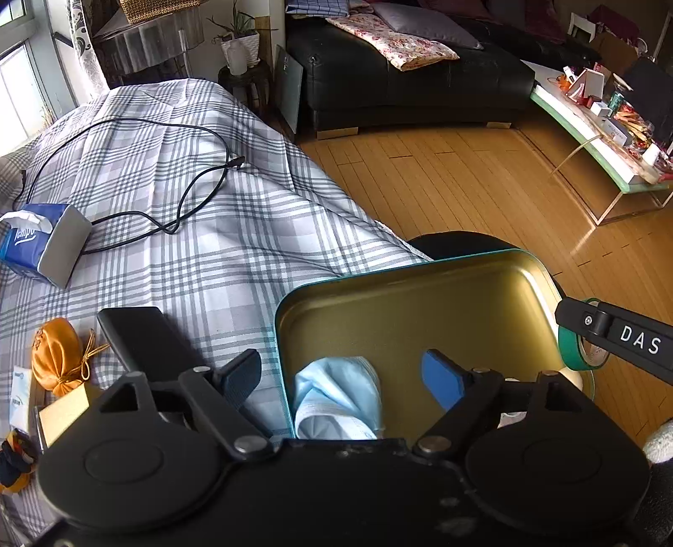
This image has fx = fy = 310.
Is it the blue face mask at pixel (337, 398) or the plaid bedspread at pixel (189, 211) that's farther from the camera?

the plaid bedspread

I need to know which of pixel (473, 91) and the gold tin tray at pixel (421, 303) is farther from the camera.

pixel (473, 91)

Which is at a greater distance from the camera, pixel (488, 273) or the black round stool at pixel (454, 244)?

the black round stool at pixel (454, 244)

